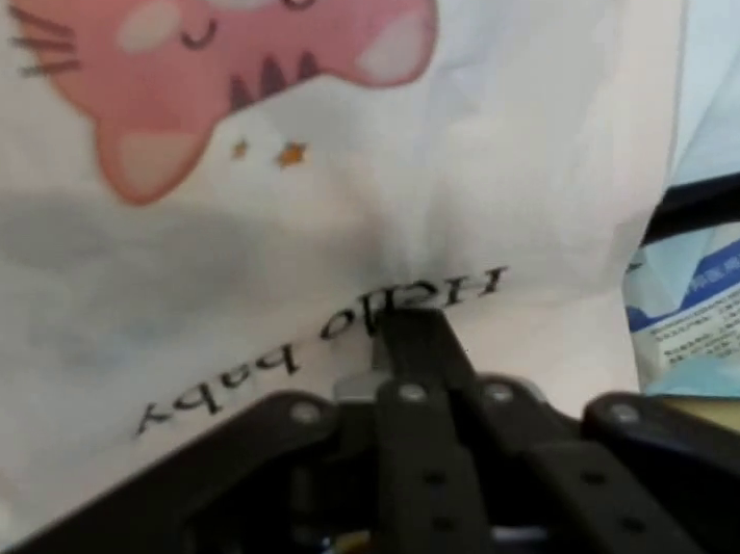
the point at (540,125) vs the point at (158,552) closest	the point at (158,552)
the point at (276,243) vs the point at (113,518) farther	the point at (276,243)
est. distance the point at (279,437) to the point at (276,243)	4 centimeters
the point at (279,437) vs the point at (603,176) nearer camera	the point at (279,437)
